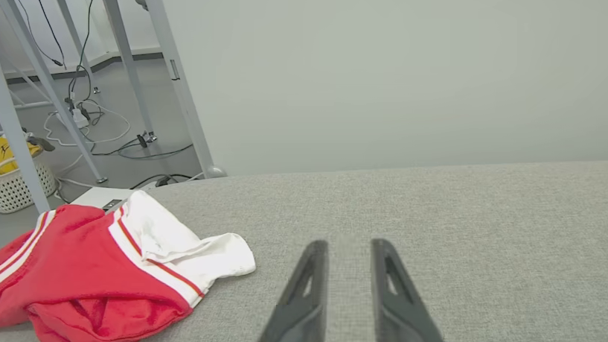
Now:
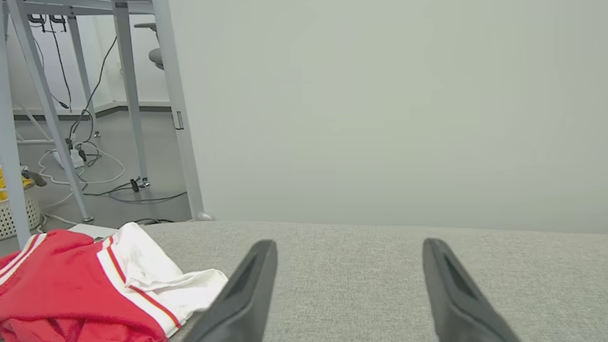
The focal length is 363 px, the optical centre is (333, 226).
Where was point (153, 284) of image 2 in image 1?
[170, 255]
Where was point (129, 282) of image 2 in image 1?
[145, 256]
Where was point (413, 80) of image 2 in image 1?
out of view
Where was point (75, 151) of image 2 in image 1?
[77, 111]
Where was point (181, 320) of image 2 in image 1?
[203, 288]
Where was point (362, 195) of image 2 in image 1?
[375, 135]
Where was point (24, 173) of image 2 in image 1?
[31, 140]
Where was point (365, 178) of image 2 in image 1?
[378, 116]
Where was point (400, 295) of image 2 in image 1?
[426, 246]
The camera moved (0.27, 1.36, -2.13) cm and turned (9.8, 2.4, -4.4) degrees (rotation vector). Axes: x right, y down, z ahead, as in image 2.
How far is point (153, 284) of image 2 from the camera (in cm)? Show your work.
Match in image 1: (170, 255)
Lens distortion: small
Without the rotation = (170, 255) rotated by (-9.8, -2.4, 4.4) degrees = (142, 306)
Disparity in y = 306 - 284 = 22 px
Pixels from centre = 306 - 226 = 80 px
Depth = (focal length * move down - pixels from centre * move ahead) / disparity = (363 * 1.36 - 80 * (-2.13)) / 22 = (493.68 - (-170.4)) / 22 = 664.08 / 22 = 30.2 cm
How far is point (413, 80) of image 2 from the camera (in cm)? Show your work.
Match in image 1: out of view, so can't triangulate
Depth by eye: about 60.7 cm
